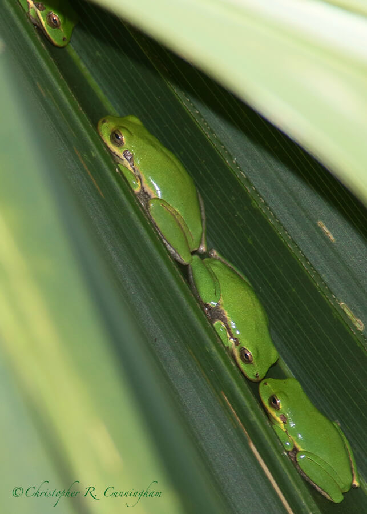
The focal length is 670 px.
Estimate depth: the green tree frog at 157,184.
6.2 in

